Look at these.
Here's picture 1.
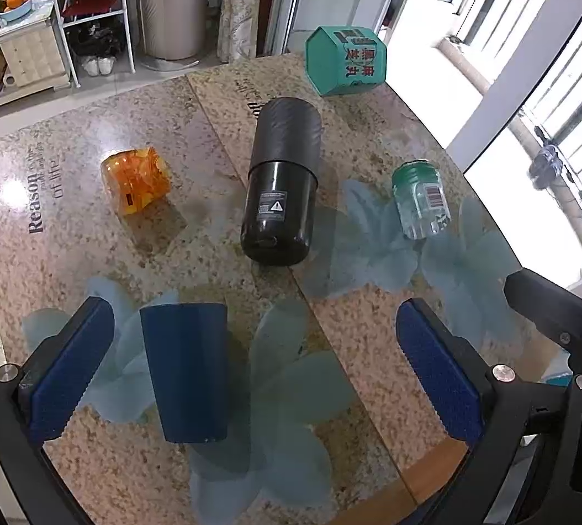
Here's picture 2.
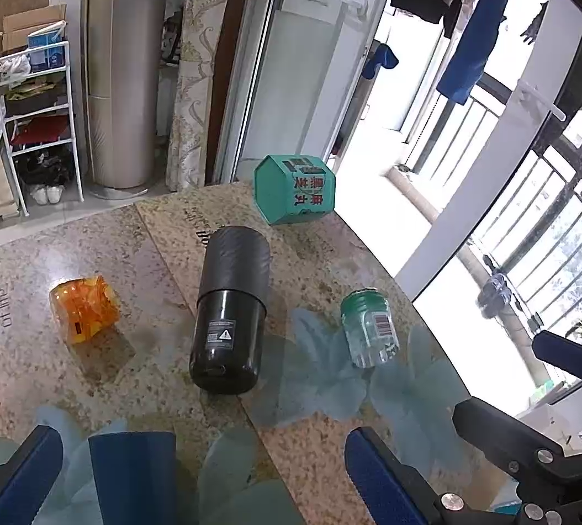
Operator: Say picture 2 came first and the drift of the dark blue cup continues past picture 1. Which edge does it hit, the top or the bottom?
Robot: the top
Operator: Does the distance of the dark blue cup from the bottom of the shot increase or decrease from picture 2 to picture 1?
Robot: increase
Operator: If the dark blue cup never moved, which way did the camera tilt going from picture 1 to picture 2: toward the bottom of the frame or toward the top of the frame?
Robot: toward the top of the frame
